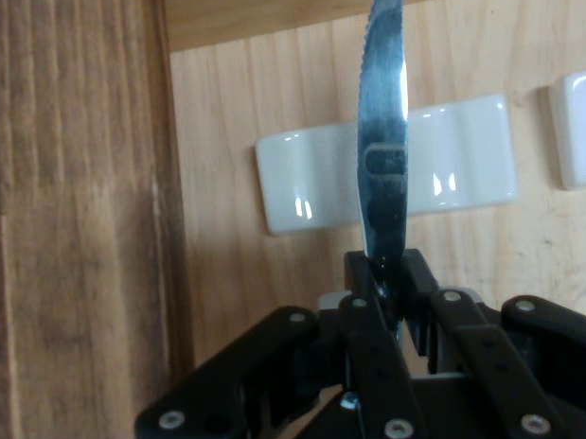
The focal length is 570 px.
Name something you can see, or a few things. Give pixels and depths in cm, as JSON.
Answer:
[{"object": "serrated blade", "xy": [384, 131], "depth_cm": 17.1}]

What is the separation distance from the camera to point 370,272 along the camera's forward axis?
0.177m

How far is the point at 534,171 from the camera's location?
0.774 ft

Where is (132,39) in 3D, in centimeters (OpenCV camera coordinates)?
(-4.5, -5.1, 16.2)

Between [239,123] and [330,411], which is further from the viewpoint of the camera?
[239,123]

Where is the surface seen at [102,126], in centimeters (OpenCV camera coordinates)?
(-5.3, -2.6, 16.2)

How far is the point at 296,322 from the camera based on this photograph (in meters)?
0.141

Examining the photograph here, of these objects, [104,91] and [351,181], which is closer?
[104,91]

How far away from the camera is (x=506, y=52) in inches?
9.57

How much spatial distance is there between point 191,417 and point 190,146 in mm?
183

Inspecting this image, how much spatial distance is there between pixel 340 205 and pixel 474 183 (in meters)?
0.054

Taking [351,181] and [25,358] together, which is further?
[351,181]

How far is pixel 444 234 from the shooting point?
0.241 m

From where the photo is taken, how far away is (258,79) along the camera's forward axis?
0.868ft

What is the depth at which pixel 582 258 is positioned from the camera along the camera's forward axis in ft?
0.753

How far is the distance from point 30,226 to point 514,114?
0.618 ft

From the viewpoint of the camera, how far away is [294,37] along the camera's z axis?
0.859ft

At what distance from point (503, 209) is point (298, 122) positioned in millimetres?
96
